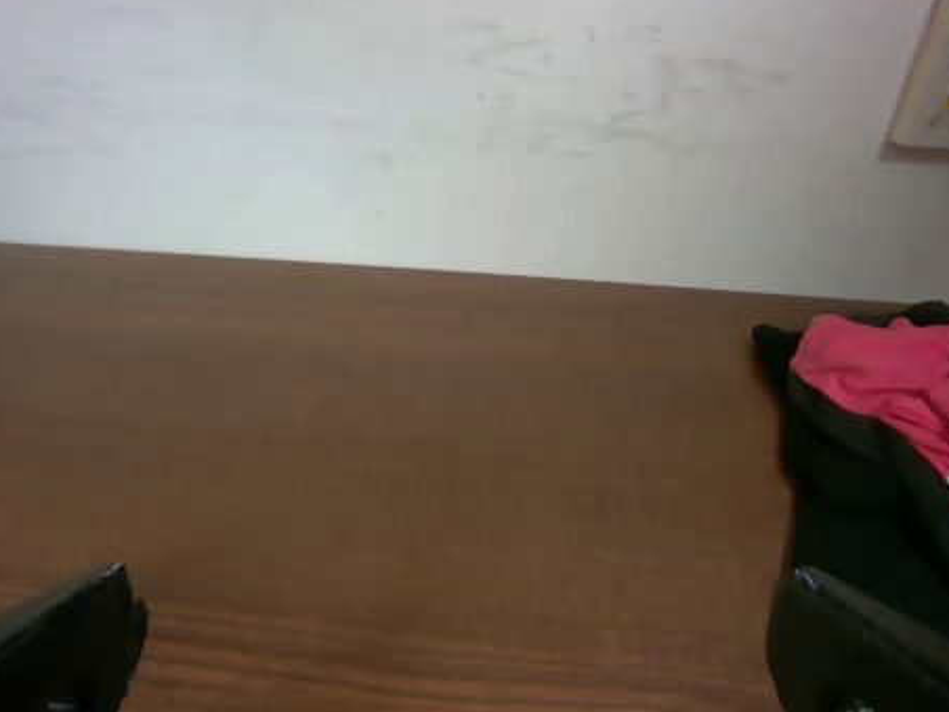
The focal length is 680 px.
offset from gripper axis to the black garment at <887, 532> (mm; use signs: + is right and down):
[221, 158]
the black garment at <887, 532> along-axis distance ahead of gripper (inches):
8.2
